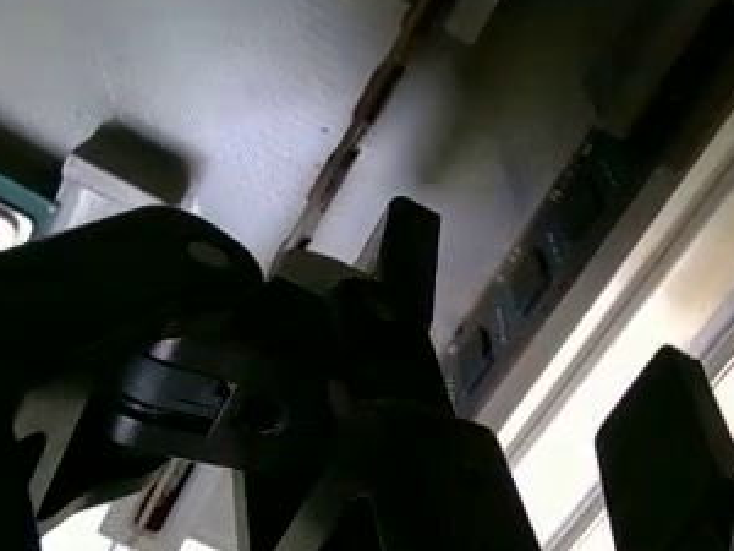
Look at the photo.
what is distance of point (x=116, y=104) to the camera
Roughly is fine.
About 17 cm.

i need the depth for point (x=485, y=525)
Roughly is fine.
Roughly 8 cm.

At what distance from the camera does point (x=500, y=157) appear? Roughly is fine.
Somewhere near 17 cm.

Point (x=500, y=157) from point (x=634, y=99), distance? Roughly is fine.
Just about 3 cm.

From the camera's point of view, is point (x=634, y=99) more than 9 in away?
no

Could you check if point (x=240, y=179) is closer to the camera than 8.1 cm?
no

